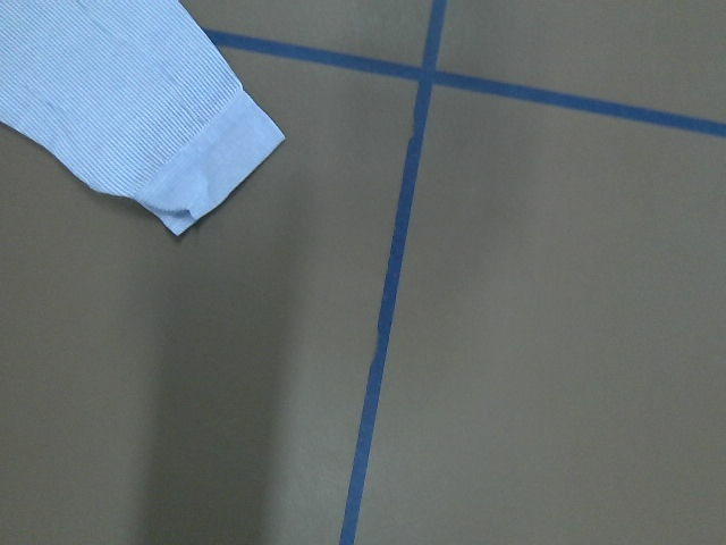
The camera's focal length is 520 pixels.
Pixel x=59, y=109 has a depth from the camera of 36.5cm.
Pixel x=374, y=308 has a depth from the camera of 36.6cm.
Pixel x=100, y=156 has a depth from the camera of 36.0cm.
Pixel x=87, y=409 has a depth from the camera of 36.0cm.
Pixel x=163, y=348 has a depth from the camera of 36.2cm.
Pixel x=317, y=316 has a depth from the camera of 36.5cm.
